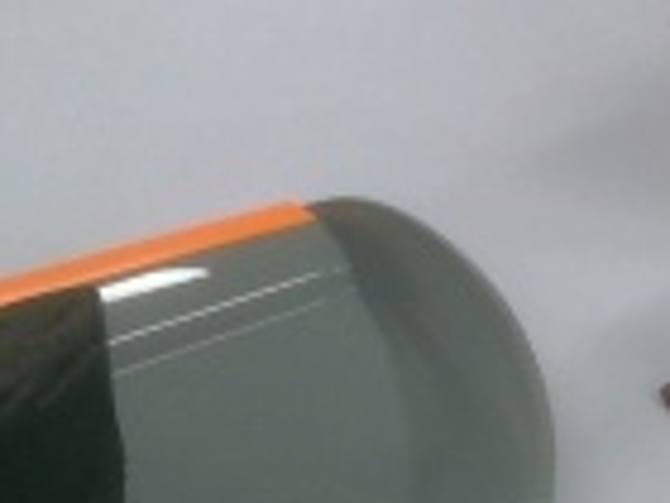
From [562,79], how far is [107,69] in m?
0.148

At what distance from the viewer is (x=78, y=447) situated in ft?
0.270

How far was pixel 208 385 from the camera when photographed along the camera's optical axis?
221mm

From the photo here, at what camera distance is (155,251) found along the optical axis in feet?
0.840

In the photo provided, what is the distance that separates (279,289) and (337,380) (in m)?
0.030

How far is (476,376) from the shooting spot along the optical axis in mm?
229

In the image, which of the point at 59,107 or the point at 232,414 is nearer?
the point at 232,414

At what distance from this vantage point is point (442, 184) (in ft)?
0.964

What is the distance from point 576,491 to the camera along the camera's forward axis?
20.5 cm

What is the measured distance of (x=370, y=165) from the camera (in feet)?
0.986

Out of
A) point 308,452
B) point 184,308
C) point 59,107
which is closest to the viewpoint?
point 308,452

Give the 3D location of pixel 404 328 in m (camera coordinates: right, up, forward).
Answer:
(0.016, -0.018, 0.239)

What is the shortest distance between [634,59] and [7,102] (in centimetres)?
21.1

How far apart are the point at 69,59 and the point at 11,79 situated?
20mm

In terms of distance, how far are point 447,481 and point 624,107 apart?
18.0cm

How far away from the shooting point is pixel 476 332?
0.775 ft

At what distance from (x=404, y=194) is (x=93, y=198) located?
82mm

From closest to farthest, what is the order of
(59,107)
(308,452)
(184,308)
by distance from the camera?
(308,452), (184,308), (59,107)

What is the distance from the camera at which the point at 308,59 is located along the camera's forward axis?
0.350m

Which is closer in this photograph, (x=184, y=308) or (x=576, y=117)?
(x=184, y=308)

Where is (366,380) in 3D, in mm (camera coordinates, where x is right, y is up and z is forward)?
(7, -28, 227)

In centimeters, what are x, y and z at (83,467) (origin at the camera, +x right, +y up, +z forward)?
(-1.9, -1.7, 8.3)

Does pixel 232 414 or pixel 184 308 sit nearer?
pixel 232 414
